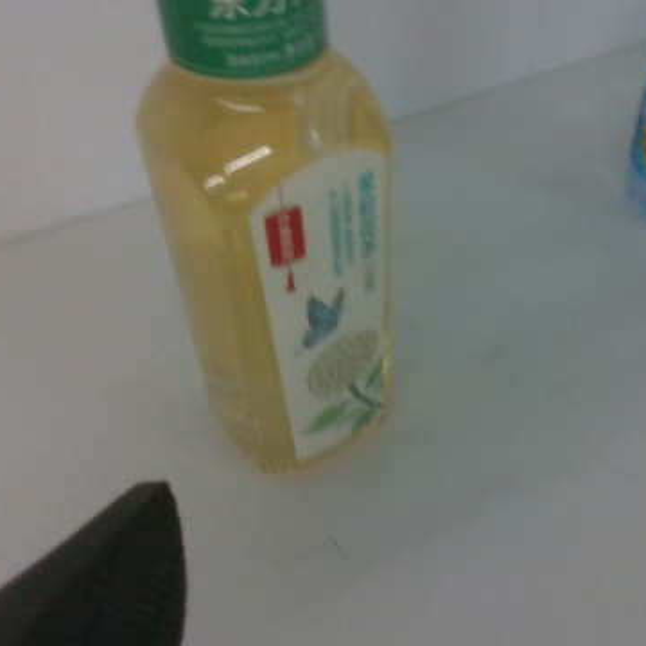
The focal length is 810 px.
Report fingertip-to-tea bottle seen at (275,270) range. A rough figure will do. I estimate 13 centimeters.
